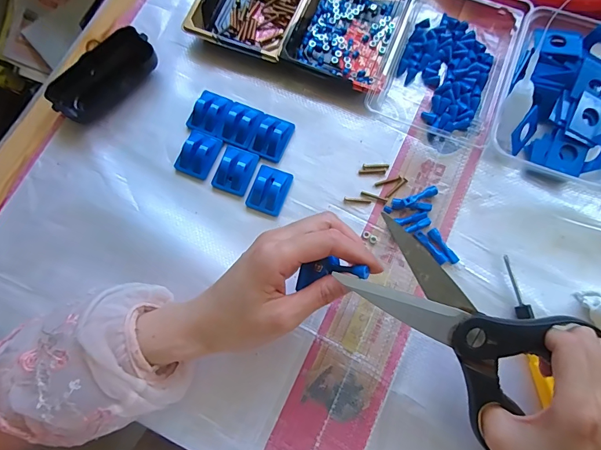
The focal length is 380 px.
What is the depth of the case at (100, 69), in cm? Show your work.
Edge pixels: (55, 111), (145, 34)
True size: about 12.0 cm
Size in the image = sqrt((145 - 55)^2 + (111 - 34)^2) = 118 px
Distance from the camera = focal length * true size / size in the image = 380 * 12.0 / 118 = 38.6 cm
